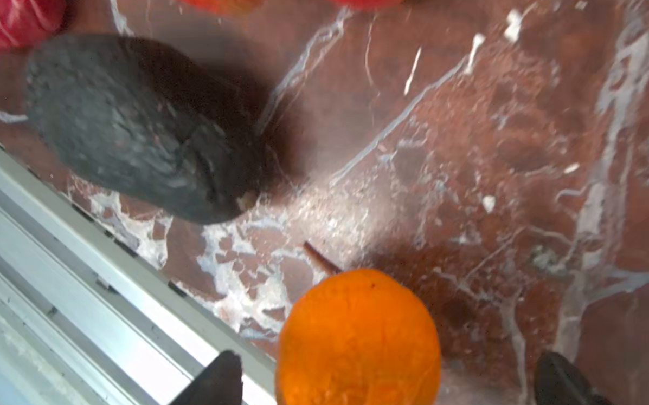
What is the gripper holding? Nothing visible
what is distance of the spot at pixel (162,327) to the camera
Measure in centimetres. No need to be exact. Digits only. 19
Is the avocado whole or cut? The avocado is whole.
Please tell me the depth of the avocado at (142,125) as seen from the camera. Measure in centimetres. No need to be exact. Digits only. 12
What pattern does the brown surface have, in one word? Marbled
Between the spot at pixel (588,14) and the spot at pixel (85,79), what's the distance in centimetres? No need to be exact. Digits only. 15
